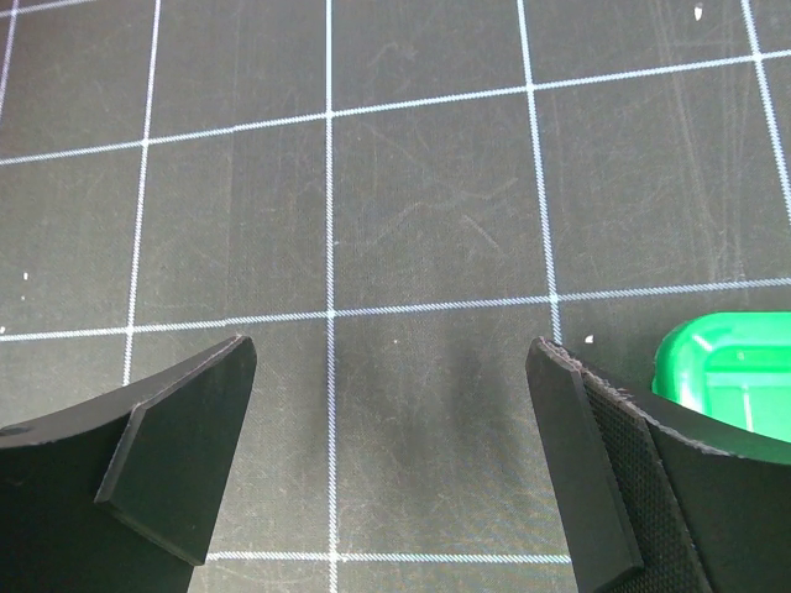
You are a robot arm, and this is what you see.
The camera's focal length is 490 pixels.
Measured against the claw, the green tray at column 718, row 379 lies right.
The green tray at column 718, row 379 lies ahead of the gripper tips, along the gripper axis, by 1.7 cm.
